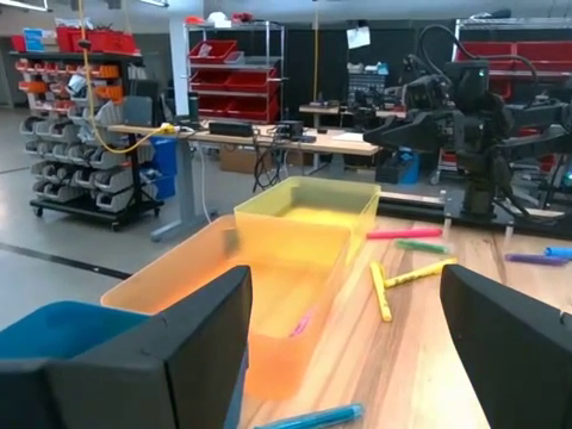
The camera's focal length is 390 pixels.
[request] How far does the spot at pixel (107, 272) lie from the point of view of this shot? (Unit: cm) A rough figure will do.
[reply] 243 cm.
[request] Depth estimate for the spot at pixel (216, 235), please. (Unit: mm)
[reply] 530 mm.
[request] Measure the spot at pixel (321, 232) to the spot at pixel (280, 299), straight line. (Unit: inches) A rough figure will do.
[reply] 4 in.
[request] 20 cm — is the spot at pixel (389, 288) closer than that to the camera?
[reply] Nope.
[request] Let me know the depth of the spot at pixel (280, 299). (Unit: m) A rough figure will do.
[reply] 0.47 m.
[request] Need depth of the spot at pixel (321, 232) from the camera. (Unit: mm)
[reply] 527 mm.
